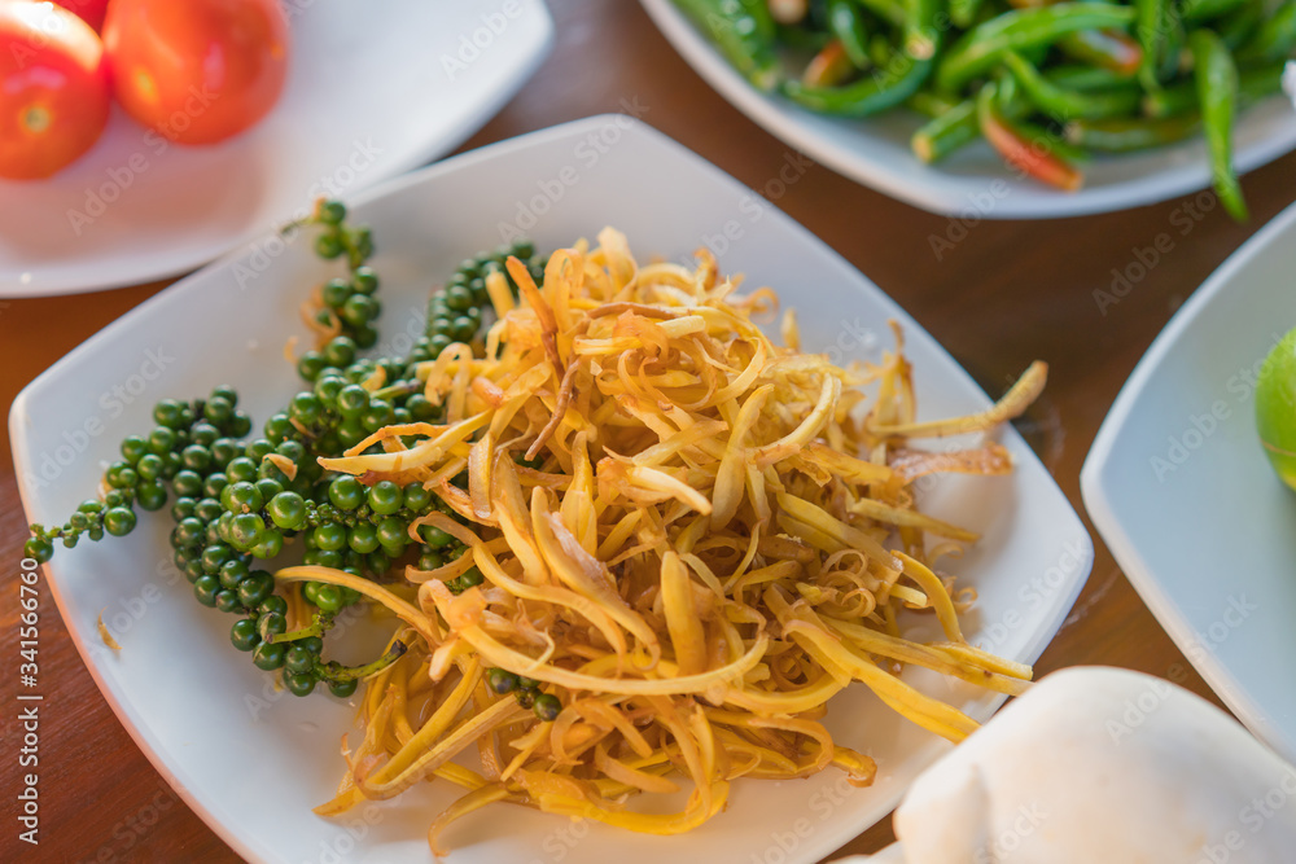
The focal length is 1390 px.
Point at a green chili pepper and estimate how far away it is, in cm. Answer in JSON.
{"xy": [1218, 114], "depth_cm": 29.0}
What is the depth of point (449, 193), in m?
0.281
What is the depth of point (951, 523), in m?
0.258
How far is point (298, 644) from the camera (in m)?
0.231
